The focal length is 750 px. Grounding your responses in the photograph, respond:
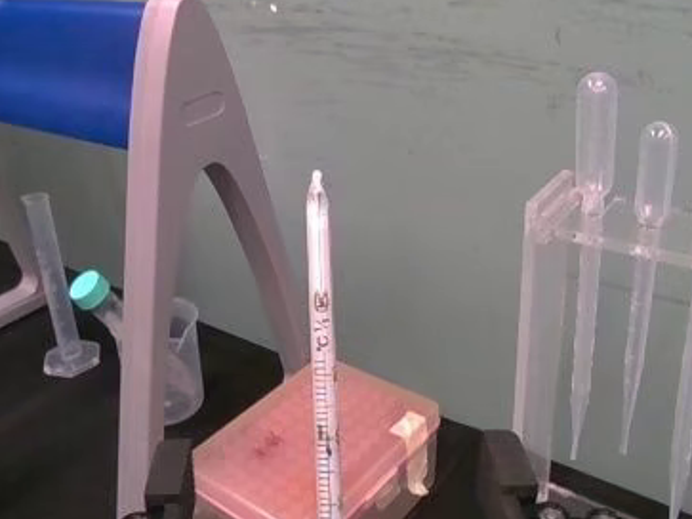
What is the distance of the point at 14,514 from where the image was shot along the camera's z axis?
0.427 m

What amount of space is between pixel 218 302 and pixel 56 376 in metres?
0.459

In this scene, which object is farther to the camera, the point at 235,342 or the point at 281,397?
the point at 235,342

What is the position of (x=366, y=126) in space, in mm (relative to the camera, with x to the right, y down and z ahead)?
(21, -134, 750)

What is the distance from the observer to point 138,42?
323mm

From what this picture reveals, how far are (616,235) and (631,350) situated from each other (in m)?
0.062

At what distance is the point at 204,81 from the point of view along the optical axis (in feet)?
1.122

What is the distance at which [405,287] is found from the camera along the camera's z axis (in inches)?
31.67

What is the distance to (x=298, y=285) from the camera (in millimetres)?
884

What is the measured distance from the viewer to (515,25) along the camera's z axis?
62.1 cm

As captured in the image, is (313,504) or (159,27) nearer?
(159,27)

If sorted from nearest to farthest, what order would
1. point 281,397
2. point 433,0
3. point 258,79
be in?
point 281,397, point 433,0, point 258,79

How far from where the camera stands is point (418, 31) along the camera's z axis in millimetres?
675

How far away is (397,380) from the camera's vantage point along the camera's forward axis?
86.4 centimetres

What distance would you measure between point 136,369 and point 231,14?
0.543m

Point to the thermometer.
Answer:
[325, 378]

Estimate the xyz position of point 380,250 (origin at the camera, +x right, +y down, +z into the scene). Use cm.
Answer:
(3.5, -1.0, 80.5)

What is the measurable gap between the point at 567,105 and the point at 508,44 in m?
0.071
